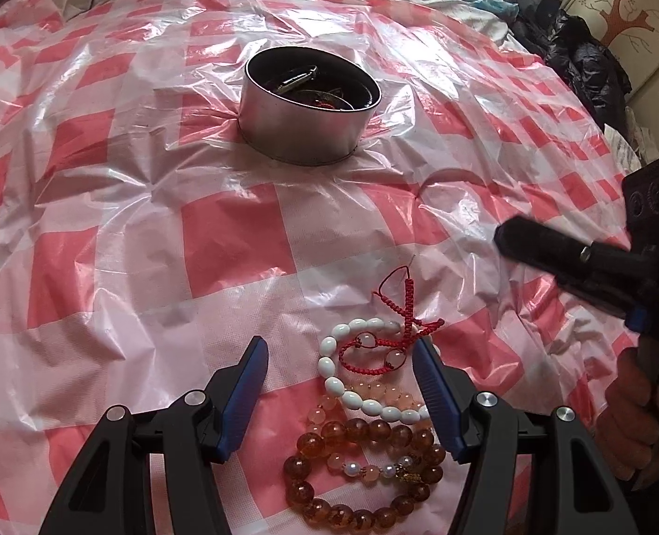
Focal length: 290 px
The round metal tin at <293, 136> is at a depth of 16.7 cm.
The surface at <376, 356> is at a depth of 14.0 cm.
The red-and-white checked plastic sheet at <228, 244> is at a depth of 14.3 cm.
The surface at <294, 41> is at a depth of 26.5 cm.
